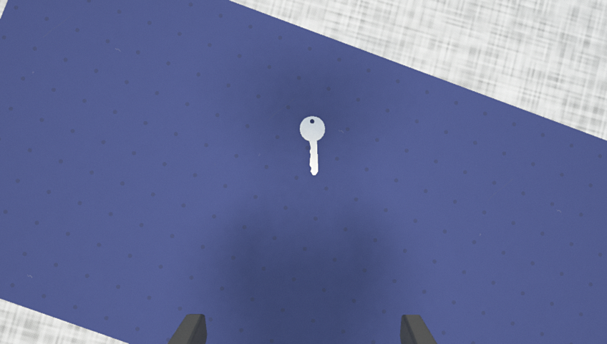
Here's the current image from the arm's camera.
> Range to the spot at (50, 204)?
a. 305 millimeters
b. 604 millimeters
a. 305 millimeters
> Range to the key located at (313, 137)?
a. 1220 millimeters
b. 615 millimeters
c. 310 millimeters
c. 310 millimeters
> Range to the spot at (90, 14)?
a. 659 millimeters
b. 311 millimeters
b. 311 millimeters
> Range to the spot at (287, 52)?
a. 315 millimeters
b. 650 millimeters
c. 1339 millimeters
a. 315 millimeters
> Range to the spot at (17, 332)?
a. 301 millimeters
b. 190 millimeters
a. 301 millimeters
> Range to the spot at (510, 319)?
a. 314 millimeters
b. 199 millimeters
a. 314 millimeters
> How far are the key located at (313, 137) and the spot at (17, 332) from each other?
a. 287 millimeters
b. 408 millimeters
a. 287 millimeters
> For this image, determine the depth of the spot at (34, 231).
a. 169 millimeters
b. 984 millimeters
c. 304 millimeters
d. 546 millimeters
c. 304 millimeters
